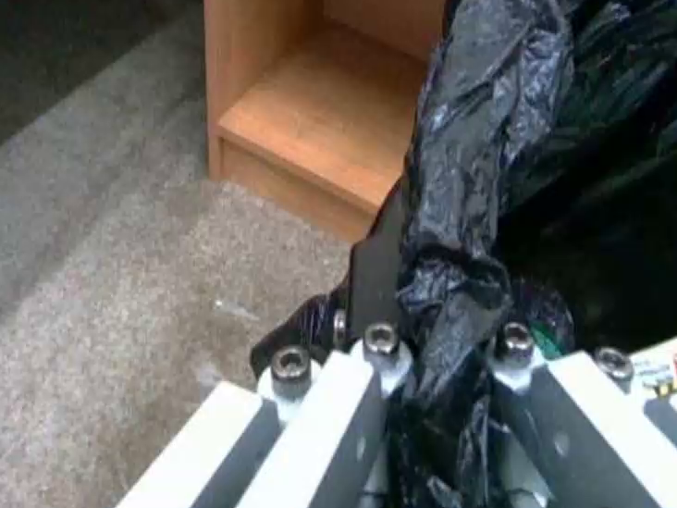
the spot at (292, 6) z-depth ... 62.5 cm.
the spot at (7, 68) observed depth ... 65.2 cm.
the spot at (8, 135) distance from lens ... 58.3 cm.
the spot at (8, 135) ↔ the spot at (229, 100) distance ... 27.8 cm.
